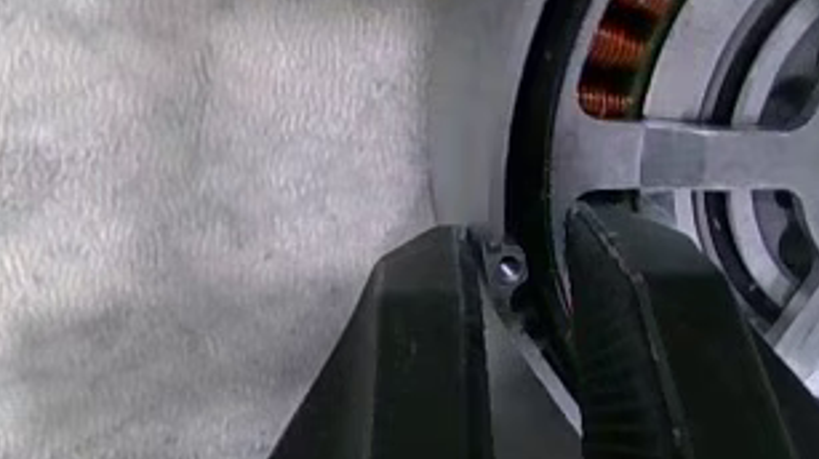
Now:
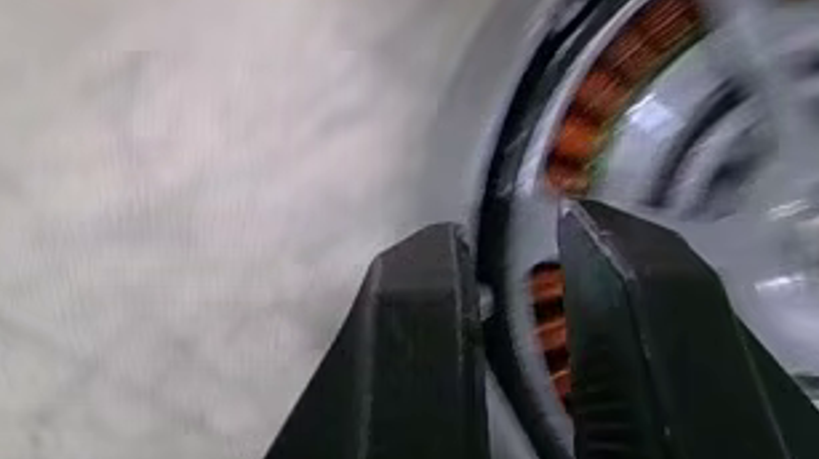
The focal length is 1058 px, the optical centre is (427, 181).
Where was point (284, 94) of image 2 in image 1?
out of view
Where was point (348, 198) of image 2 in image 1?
out of view
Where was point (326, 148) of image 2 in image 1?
out of view
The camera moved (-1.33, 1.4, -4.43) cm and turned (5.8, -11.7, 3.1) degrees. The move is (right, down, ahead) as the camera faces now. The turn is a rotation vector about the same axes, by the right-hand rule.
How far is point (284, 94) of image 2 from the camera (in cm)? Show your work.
Match in image 1: out of view, so can't triangulate
Depth by eye ≈ 15.2 cm
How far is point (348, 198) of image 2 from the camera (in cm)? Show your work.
Match in image 1: out of view, so can't triangulate
Depth by eye ≈ 15.3 cm
